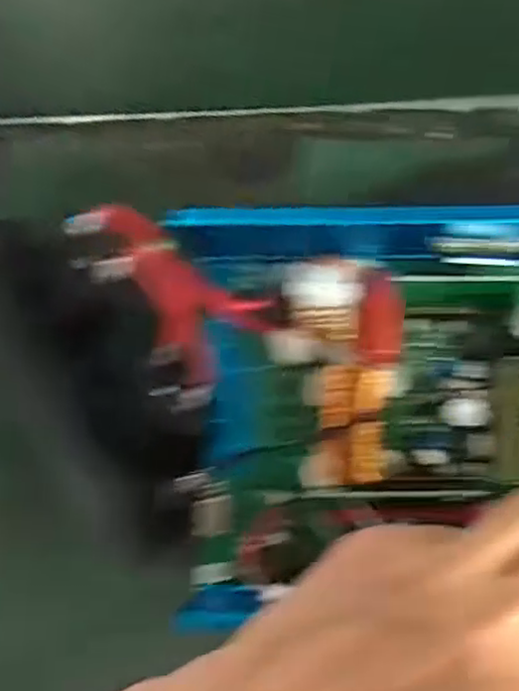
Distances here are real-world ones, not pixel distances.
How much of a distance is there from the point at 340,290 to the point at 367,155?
0.267ft

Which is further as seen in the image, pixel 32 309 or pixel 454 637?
pixel 32 309

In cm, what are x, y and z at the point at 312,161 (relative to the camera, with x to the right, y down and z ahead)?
(2.3, -7.3, 29.9)

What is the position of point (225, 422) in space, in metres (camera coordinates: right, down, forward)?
(-0.013, 0.031, 0.269)

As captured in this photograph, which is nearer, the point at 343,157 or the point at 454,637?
the point at 454,637

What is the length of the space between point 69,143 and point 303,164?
94mm

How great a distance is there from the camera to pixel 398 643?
0.16m

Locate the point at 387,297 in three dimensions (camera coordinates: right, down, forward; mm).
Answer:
(46, -16, 244)

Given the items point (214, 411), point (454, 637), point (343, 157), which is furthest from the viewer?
point (343, 157)

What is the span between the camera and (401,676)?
6.02 inches

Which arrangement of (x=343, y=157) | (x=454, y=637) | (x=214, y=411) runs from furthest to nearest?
(x=343, y=157)
(x=214, y=411)
(x=454, y=637)

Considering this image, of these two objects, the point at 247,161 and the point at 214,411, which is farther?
the point at 247,161

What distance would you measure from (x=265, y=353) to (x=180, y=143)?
95 mm

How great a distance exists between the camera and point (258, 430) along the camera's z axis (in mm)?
266

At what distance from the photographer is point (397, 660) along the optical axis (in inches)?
6.10

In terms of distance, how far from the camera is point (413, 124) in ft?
0.96

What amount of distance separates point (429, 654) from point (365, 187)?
20.3 cm

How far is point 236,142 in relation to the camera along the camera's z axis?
301mm

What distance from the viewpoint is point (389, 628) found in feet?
0.53

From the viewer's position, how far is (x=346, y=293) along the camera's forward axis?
245 mm

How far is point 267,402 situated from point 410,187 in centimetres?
11.3

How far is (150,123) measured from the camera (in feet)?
1.01

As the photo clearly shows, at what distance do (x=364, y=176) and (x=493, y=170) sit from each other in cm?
5.7
